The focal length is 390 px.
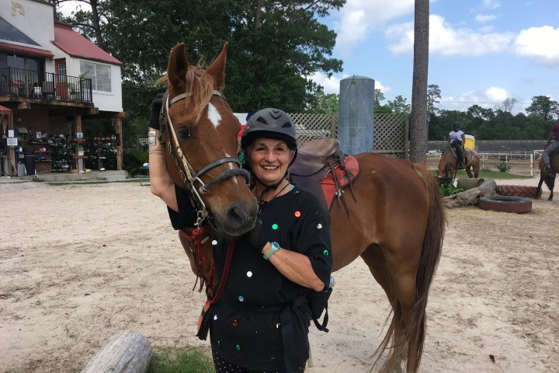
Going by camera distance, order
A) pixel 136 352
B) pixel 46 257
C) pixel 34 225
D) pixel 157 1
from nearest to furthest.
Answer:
pixel 136 352
pixel 46 257
pixel 34 225
pixel 157 1

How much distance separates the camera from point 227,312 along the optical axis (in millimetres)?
1604

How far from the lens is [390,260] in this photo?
297 cm

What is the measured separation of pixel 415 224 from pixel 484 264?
349 cm

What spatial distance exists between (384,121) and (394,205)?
29.6ft

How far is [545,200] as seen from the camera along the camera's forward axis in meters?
11.4

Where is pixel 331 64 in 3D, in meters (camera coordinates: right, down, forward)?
(3.70, -8.63, 27.48)

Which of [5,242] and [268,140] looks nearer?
[268,140]

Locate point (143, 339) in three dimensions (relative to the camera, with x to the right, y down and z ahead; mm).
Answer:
(-1046, 1178, 2990)

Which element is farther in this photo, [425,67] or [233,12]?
[233,12]

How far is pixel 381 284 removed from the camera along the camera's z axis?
342cm

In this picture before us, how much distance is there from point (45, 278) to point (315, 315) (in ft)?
15.0

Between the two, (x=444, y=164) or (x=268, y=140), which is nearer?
(x=268, y=140)

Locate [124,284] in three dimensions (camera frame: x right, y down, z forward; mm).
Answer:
(-1928, 1213, 4848)

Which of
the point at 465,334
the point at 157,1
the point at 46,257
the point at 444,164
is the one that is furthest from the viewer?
the point at 157,1

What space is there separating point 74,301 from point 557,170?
1293 cm

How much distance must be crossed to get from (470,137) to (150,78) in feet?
71.4

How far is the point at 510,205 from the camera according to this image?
928cm

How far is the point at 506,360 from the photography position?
3.22 m

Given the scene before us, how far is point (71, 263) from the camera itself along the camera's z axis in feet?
18.4

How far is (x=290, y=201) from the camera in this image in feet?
5.23

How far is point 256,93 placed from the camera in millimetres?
23422

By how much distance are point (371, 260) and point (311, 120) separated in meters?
8.71
